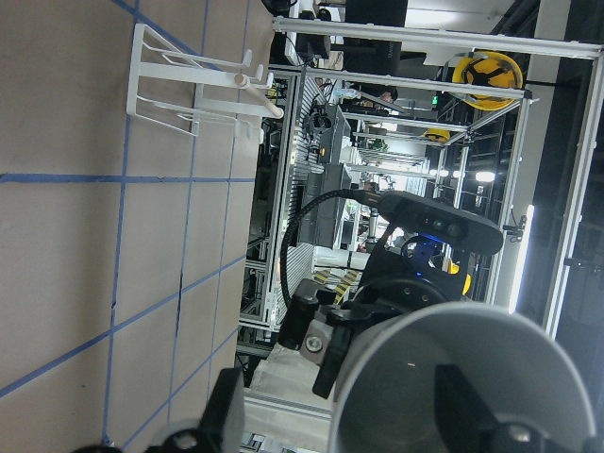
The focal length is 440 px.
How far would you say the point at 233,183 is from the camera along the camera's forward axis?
115.7 cm

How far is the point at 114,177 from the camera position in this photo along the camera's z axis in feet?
2.08

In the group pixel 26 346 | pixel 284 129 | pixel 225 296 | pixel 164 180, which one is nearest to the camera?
pixel 26 346

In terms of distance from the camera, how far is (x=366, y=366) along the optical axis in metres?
0.19

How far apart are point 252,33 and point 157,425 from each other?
3.141 feet

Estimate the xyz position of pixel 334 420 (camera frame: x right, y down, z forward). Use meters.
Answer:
(0.010, 0.066, 0.151)

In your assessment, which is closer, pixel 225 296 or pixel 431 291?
pixel 431 291

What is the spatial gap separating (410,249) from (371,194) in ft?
0.16

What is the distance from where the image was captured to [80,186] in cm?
56.6

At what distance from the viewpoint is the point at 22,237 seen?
19.02 inches

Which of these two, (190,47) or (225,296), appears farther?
(225,296)

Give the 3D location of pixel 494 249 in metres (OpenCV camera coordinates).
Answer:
(0.127, 0.014, 0.293)

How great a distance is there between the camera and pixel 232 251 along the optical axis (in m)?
1.24

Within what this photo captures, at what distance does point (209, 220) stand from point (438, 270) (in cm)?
80.1

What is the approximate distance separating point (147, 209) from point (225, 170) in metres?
0.36

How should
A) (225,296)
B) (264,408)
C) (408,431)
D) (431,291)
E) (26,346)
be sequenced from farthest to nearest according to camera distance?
(264,408) → (225,296) → (26,346) → (431,291) → (408,431)

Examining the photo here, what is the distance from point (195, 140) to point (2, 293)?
0.50m

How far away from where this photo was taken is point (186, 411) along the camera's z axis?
1069mm

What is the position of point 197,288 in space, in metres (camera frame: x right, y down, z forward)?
(-0.250, 0.140, 1.022)

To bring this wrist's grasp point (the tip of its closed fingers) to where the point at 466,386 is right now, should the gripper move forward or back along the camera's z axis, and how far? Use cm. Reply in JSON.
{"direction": "back", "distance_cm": 2.7}

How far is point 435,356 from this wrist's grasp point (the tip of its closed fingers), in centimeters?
5.3

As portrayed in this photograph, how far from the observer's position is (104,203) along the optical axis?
622 mm

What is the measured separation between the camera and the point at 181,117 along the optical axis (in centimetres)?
80.6

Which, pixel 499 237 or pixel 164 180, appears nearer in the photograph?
pixel 499 237

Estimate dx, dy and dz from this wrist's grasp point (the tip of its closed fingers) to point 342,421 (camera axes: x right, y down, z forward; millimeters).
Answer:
(3, 24, 24)

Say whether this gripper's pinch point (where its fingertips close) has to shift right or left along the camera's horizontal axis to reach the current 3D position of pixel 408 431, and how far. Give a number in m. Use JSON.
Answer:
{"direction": "right", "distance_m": 0.034}

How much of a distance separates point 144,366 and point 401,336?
0.75 metres
